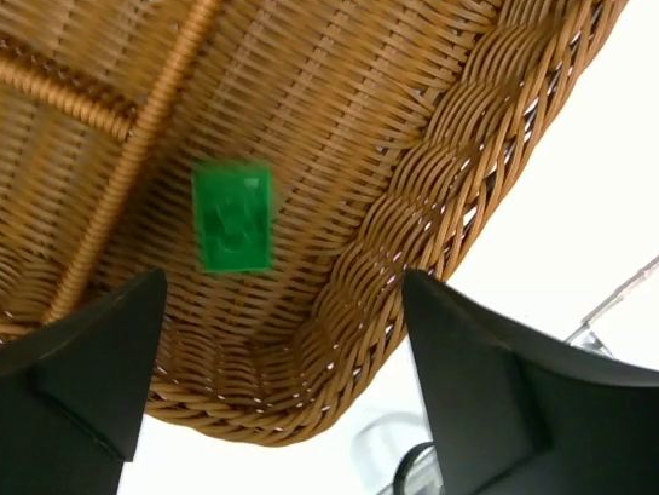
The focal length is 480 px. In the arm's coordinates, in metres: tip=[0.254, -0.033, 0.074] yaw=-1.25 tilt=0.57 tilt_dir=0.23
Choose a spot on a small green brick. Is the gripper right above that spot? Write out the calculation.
Small green brick: pixel (232, 195)
Spot straight below the gripper: (273, 205)
Error right in the image ≈ -0.017 m
Error up in the image ≈ 0.014 m
Image right, in the arm's axes = (cos(yaw), sin(yaw)) = (cos(-1.25), sin(-1.25)) = (0.315, -0.949)
Image up, in the arm's axes = (-sin(yaw), cos(yaw)) = (0.949, 0.315)
Move = error right × image right + error up × image up = -0.017 × (0.315, -0.949) + 0.014 × (0.949, 0.315) = (0.008, 0.021) m
Goal = tip + move = (0.254, -0.033) + (0.008, 0.021) = (0.262, -0.012) m
Length of the move = √(0.008² + 0.021²) = 0.022 m
Lined up (within 0.02 m)? 0.022 ≥ 0.02, so no
